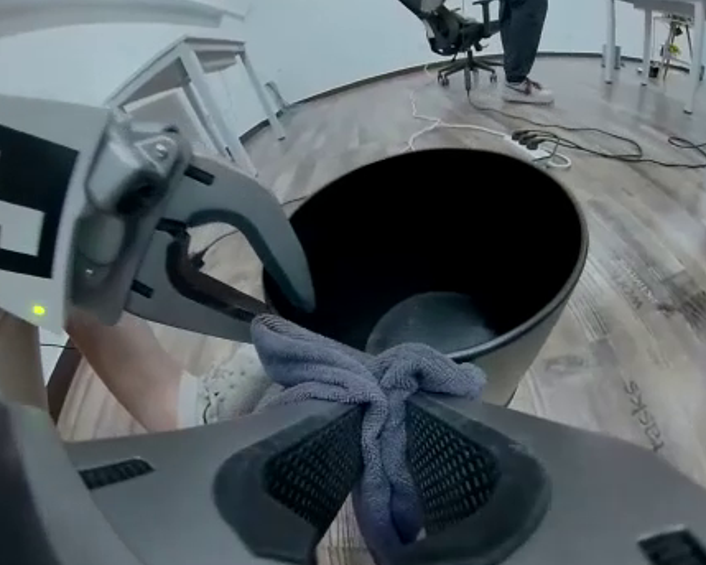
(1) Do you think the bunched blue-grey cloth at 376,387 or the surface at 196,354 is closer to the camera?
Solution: bunched blue-grey cloth at 376,387
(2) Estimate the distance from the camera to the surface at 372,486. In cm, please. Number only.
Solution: 10.1
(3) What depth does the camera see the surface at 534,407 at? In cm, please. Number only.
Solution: 24.8
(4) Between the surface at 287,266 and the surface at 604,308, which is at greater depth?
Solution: surface at 604,308
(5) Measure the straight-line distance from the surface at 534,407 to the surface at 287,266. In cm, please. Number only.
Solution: 32.8
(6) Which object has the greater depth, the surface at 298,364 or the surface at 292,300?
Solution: surface at 292,300
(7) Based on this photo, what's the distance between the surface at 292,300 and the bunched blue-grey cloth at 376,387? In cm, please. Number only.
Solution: 8.2
